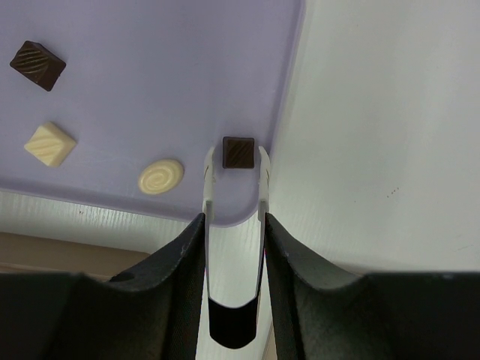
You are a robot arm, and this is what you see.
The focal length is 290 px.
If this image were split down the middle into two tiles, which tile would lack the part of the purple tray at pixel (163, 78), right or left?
right
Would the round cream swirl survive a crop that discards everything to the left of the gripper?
no
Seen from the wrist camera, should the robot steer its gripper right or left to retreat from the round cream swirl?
right
